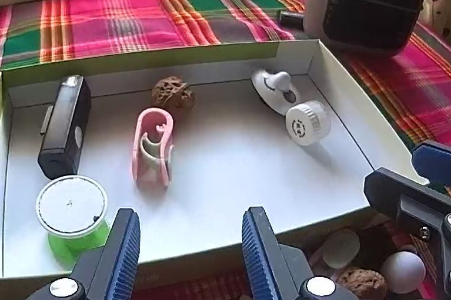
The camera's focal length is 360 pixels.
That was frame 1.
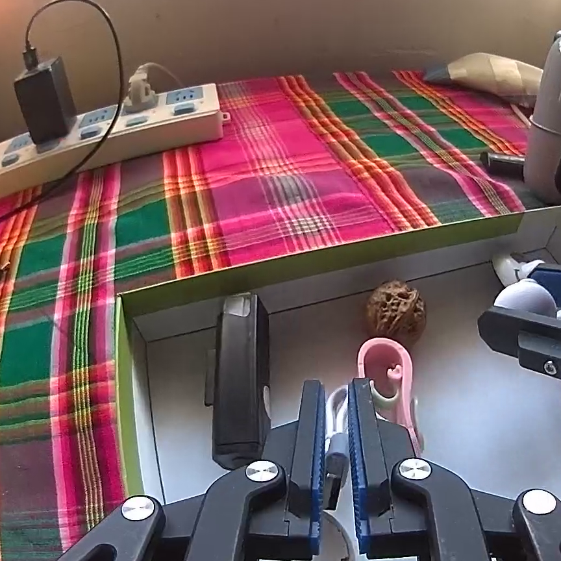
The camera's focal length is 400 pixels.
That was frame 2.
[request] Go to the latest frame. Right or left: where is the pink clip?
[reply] right
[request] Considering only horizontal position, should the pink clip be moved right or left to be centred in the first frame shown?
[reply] right
